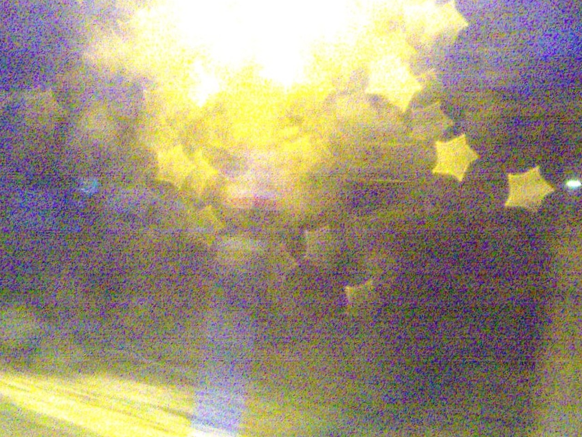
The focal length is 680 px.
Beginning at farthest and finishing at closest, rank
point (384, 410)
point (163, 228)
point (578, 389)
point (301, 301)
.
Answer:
point (163, 228) > point (301, 301) > point (384, 410) > point (578, 389)

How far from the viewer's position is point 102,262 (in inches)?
974

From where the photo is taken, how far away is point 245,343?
499 inches

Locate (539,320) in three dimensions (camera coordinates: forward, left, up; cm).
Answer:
(1090, -395, -157)

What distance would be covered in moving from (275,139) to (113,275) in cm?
1970

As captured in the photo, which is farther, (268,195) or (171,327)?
(171,327)

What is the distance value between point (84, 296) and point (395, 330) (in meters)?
15.9

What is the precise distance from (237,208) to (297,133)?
2.72 feet

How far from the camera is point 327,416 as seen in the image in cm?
876

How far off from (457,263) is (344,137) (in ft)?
21.5

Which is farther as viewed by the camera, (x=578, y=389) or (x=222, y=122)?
(x=578, y=389)

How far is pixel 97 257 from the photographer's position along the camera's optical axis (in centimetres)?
2899

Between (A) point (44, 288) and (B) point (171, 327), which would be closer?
(B) point (171, 327)

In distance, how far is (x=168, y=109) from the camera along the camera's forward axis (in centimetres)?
568

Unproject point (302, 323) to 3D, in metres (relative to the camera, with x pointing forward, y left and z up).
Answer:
(12.95, -0.21, -1.94)

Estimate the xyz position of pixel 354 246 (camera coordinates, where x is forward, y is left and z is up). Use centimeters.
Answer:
(1505, -139, -60)

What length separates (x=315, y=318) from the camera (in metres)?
13.0

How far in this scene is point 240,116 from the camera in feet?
19.1

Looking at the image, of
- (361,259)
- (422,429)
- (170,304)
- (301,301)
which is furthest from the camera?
(170,304)

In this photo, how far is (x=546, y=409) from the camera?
350 inches

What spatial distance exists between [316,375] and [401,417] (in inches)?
78.4

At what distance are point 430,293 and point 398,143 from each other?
19.4ft

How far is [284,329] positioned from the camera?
12.8 meters
